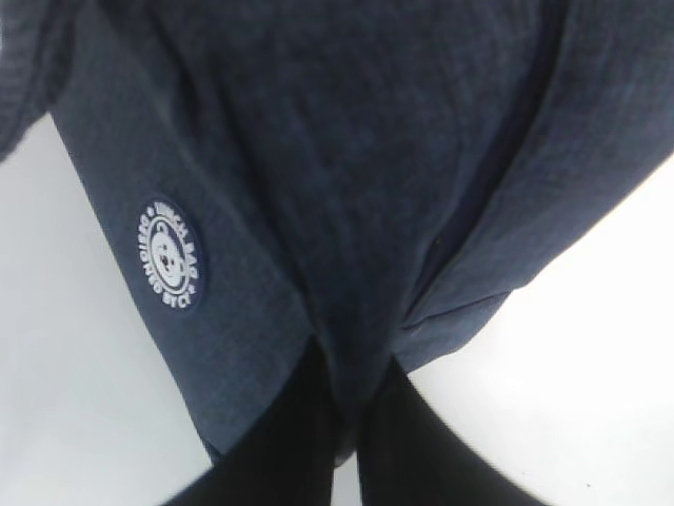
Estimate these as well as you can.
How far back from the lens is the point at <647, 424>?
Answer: 26.7 centimeters
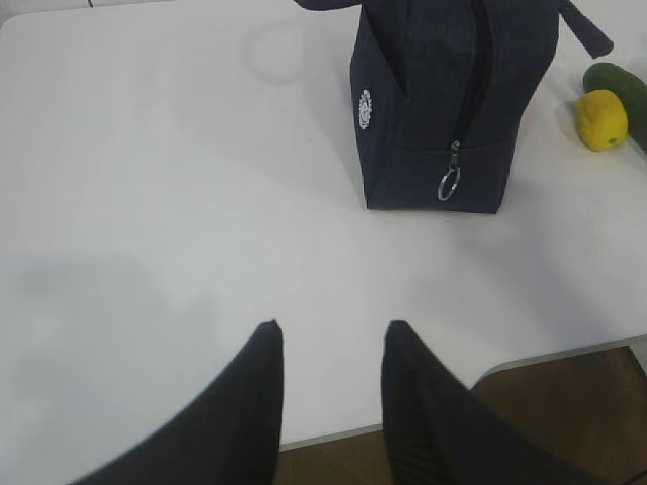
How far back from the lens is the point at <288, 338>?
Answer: 38.9 centimeters
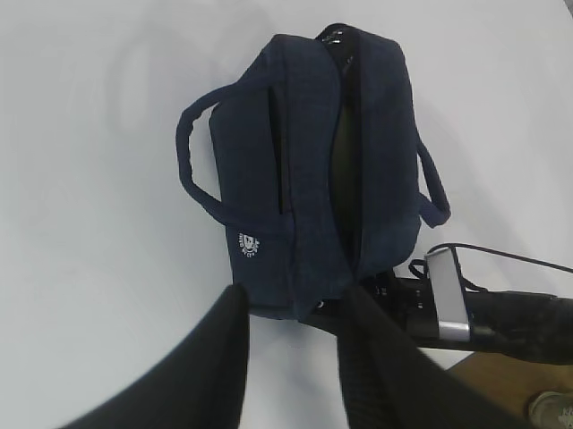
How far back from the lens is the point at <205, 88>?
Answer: 42.9 centimeters
